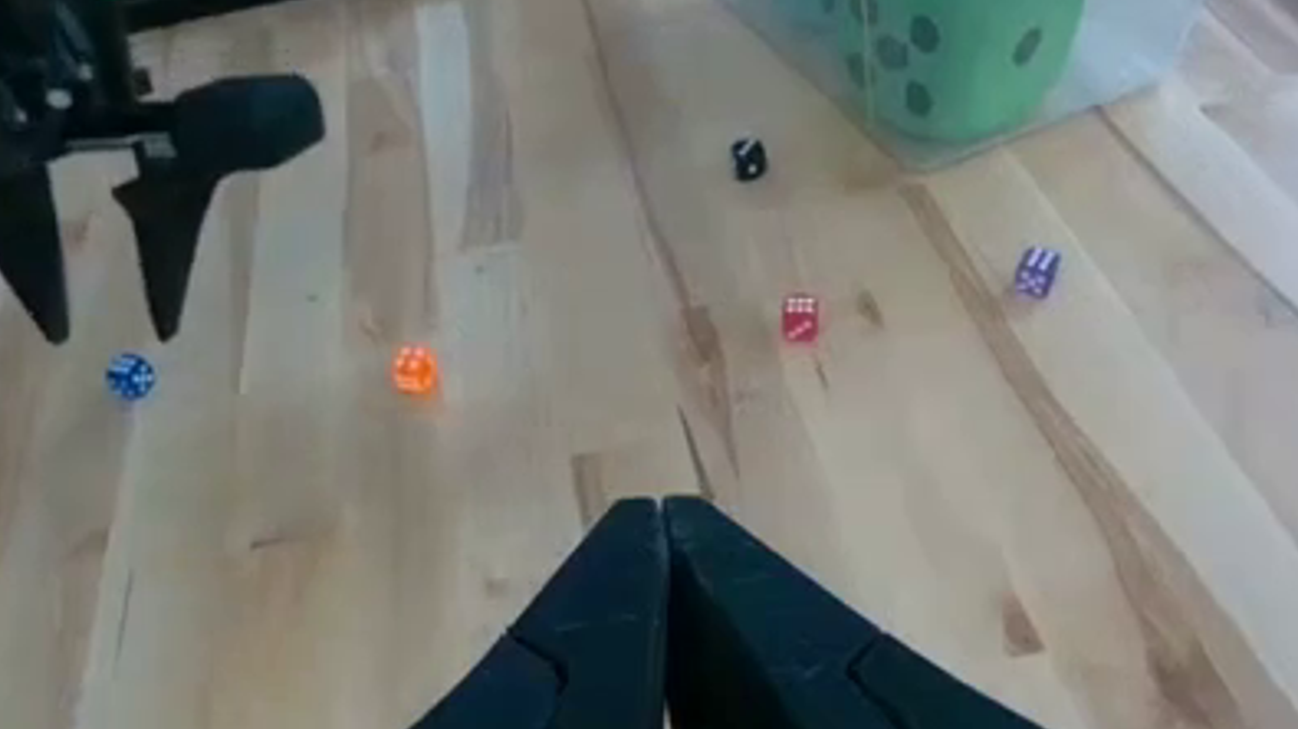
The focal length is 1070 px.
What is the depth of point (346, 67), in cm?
61.5
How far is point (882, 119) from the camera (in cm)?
48.7
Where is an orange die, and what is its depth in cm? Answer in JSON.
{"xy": [418, 359], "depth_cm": 43.3}
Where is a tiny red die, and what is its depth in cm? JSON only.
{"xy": [796, 313], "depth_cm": 42.5}
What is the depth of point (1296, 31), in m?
0.505
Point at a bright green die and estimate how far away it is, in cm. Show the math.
Location: (964, 8)
Endpoints: (846, 2), (1077, 35)
Apparent span = sqrt((1077 - 846)^2 + (35 - 2)^2) = 233 px
Actual span: about 9.7 cm
Depth = focal length * actual span / apparent span = 1070 * 9.7 / 233 = 44.5 cm
